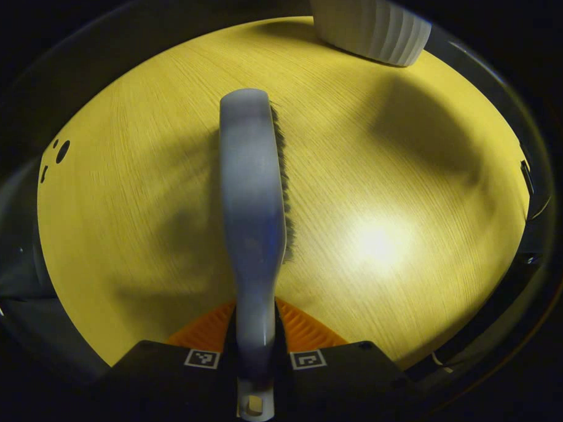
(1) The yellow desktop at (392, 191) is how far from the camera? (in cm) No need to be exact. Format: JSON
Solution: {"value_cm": 14}
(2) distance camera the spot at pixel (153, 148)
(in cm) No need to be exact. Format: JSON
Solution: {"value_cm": 15}
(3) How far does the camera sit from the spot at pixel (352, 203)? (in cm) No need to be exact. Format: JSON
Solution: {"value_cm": 14}
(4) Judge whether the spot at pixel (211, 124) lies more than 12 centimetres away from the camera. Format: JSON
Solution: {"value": true}
